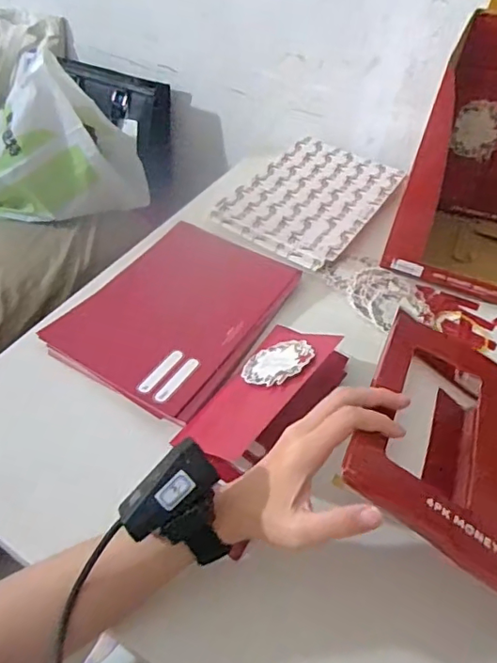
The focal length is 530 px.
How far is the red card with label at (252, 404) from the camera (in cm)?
49.8
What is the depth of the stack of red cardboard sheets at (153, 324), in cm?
59.3
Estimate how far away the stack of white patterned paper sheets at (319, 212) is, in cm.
75.4
